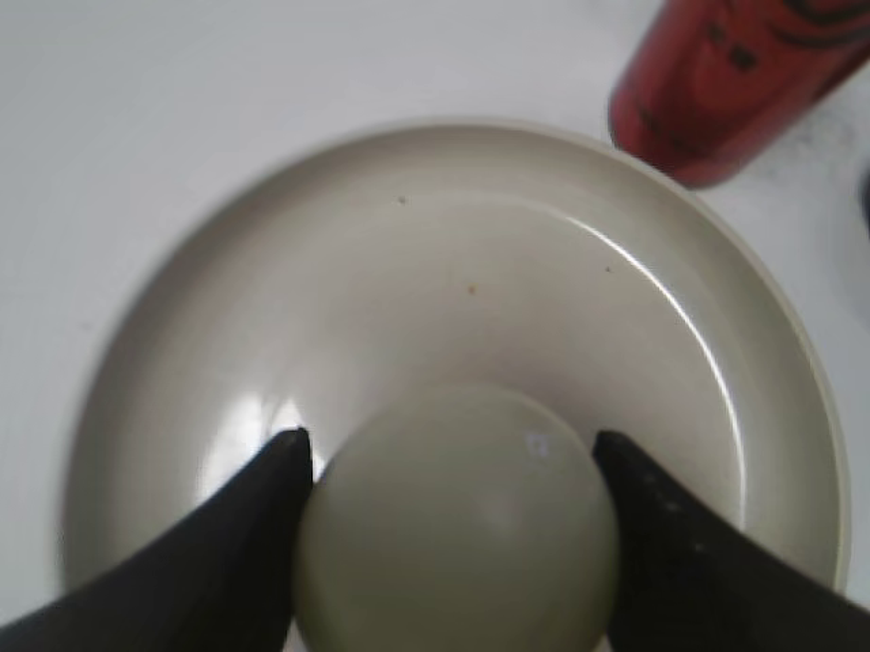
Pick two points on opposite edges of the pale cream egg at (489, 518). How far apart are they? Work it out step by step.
Actual span: about 4.6 cm
Edges: (303, 518), (615, 518)
Span in pixels = 615 - 303 = 312 px
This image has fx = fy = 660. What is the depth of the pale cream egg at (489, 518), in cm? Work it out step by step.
Depth = focal length * actual span / span in pixels = 660 * 4.6 / 312 = 9.7 cm
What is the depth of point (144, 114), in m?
0.225
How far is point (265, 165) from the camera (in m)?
0.223
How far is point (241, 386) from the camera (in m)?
0.201
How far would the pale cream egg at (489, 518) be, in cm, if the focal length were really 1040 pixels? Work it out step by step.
Depth = focal length * actual span / span in pixels = 1040 * 4.6 / 312 = 15.3 cm
